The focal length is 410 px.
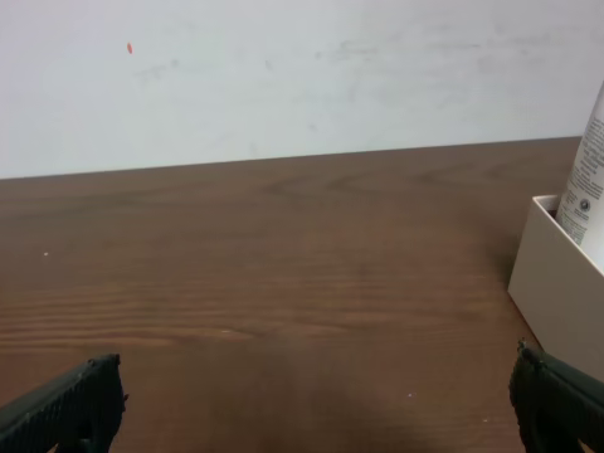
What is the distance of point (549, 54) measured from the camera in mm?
541

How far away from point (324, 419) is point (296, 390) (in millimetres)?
28

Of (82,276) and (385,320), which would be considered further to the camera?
(82,276)

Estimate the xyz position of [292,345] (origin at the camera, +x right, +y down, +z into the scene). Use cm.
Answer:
(-0.7, 9.1, 31.1)

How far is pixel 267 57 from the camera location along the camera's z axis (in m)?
0.533

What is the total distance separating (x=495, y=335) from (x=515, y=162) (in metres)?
0.330

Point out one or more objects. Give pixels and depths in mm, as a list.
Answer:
- pale wall (279,63): 538 mm

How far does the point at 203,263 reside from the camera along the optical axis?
0.407 meters

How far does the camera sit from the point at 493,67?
1.798 feet

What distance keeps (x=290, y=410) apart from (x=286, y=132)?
41.5 cm

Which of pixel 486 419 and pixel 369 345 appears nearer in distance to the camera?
pixel 486 419

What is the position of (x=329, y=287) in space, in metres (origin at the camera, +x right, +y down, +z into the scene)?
(0.024, 0.054, 0.363)

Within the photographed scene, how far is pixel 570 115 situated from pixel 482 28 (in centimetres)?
19.8

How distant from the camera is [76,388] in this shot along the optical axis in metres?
0.078

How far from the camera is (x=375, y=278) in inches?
14.53

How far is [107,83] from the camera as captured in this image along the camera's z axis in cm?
54.6

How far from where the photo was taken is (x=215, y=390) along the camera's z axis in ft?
0.923

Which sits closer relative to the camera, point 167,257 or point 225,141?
point 167,257
